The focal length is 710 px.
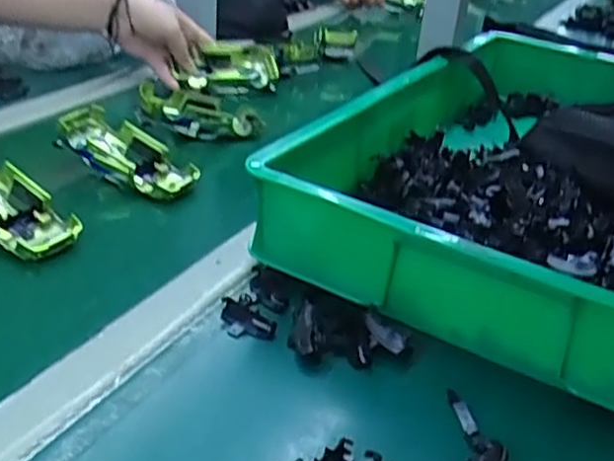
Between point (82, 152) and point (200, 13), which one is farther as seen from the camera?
point (200, 13)

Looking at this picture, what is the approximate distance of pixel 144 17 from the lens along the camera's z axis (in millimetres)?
823

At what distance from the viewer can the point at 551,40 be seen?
91.4cm

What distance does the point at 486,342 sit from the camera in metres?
0.463

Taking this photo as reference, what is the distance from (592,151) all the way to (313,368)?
1.168 ft

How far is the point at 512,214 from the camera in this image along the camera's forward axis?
23.41 inches

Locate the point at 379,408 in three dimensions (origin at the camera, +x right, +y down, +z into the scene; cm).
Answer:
(4.3, 10.5, 41.9)

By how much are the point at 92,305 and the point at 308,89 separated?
1.694ft

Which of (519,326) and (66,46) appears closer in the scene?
(519,326)

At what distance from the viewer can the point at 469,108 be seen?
33.63 inches

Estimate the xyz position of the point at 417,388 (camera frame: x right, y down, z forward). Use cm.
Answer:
(6.7, 9.7, 43.3)

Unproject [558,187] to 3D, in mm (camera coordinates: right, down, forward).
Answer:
(229, -39, 647)

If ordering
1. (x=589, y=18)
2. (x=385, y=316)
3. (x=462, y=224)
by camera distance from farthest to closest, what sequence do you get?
(x=589, y=18)
(x=462, y=224)
(x=385, y=316)

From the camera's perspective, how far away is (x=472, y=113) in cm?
86.5

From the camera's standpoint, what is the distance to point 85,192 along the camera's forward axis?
671 millimetres

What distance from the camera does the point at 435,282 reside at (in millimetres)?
453

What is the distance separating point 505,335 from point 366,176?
0.790 ft

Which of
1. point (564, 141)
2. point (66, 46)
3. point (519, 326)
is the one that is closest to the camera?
point (519, 326)

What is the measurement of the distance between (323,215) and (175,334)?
0.123 m

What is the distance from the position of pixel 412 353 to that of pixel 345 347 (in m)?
0.043

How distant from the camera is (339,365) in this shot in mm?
448

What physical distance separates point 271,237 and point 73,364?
0.160 metres

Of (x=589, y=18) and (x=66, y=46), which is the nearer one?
(x=66, y=46)
